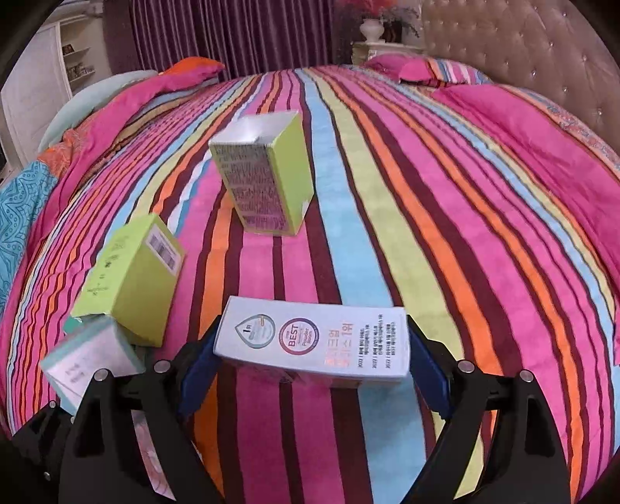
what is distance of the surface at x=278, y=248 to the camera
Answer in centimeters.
17.8 centimeters
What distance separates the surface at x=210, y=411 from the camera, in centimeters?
10.6 centimeters
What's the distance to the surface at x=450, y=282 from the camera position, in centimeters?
14.6 centimeters
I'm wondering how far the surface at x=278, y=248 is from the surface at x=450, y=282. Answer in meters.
0.128 meters
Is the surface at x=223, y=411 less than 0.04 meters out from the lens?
No
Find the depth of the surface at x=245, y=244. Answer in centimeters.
18.3 centimeters
